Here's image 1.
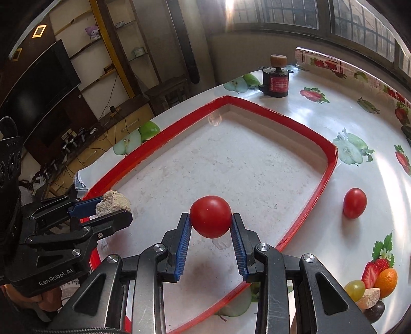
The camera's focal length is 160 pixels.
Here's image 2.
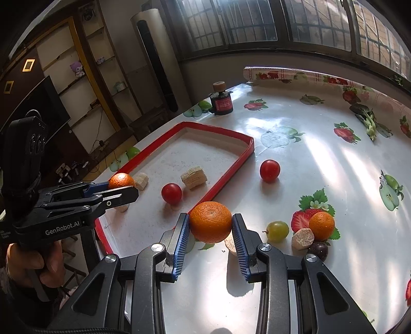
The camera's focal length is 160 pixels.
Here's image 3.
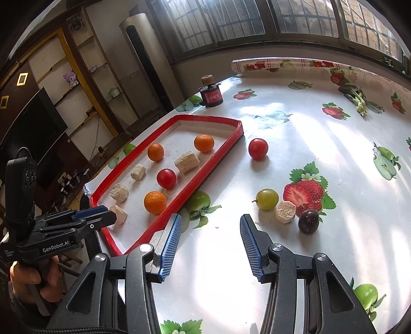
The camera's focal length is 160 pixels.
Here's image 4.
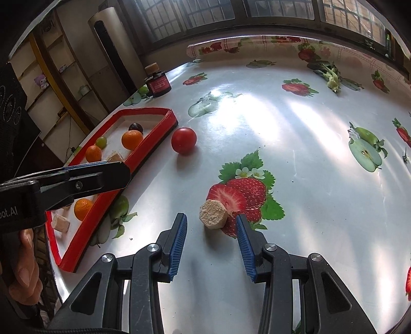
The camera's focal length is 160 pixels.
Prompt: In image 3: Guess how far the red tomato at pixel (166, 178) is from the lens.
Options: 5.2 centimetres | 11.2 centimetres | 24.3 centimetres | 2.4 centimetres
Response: 24.3 centimetres

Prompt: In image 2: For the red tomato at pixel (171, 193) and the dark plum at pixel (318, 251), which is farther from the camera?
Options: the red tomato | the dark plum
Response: the red tomato

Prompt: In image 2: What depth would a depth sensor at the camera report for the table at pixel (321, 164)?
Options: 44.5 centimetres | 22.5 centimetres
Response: 22.5 centimetres

